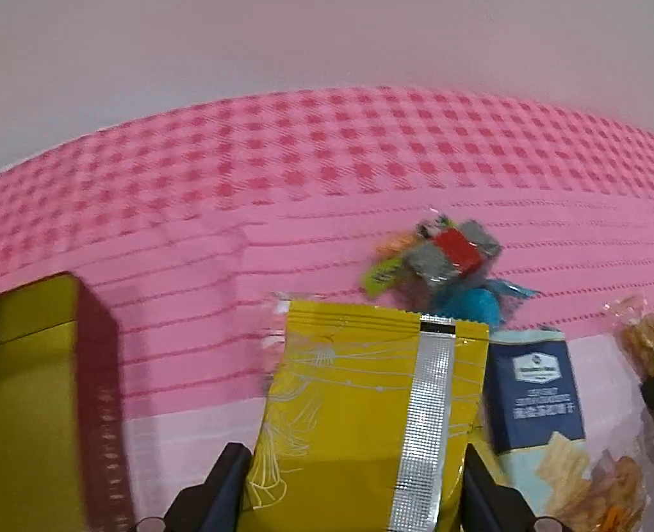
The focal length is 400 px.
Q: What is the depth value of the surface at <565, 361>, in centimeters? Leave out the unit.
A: 18.7
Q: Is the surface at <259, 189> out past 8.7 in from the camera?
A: Yes.
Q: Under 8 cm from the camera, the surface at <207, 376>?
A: No.
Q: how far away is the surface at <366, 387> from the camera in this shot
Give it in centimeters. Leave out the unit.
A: 10.9
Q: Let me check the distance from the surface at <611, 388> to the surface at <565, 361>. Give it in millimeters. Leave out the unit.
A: 51
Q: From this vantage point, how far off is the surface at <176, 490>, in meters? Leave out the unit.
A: 0.163
